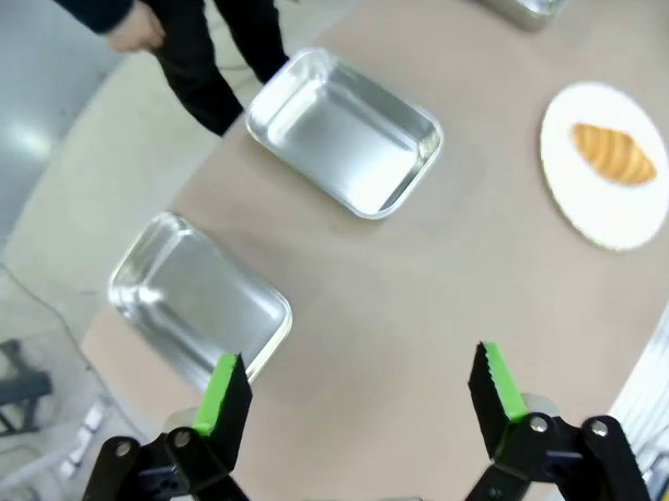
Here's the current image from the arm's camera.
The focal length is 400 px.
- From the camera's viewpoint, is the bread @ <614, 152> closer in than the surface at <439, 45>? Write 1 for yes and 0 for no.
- 1
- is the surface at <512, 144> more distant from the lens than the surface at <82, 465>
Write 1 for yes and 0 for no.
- 0
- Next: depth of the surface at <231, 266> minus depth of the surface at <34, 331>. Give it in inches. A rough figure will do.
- Around -36 inches
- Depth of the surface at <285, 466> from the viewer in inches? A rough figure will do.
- Around 16 inches
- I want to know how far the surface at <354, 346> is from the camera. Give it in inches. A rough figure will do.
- Around 16 inches
